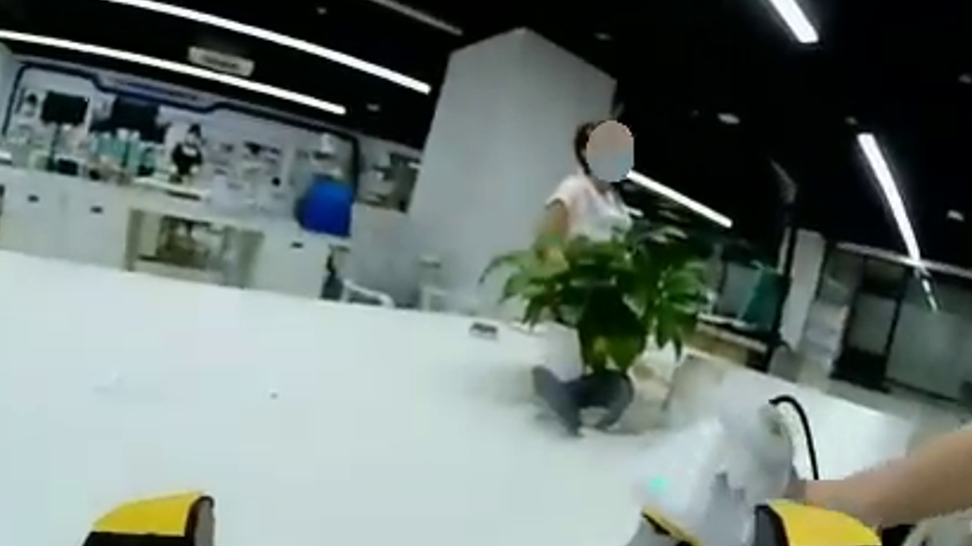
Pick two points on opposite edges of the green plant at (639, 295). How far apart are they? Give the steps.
True size: about 31.4 cm
Edge pixels: (524, 318), (705, 283)
Apparent size = sqrt((705 - 524)^2 + (318 - 283)^2) = 184 px
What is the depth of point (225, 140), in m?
2.915
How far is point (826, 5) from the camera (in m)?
1.542
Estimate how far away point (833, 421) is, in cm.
95.0
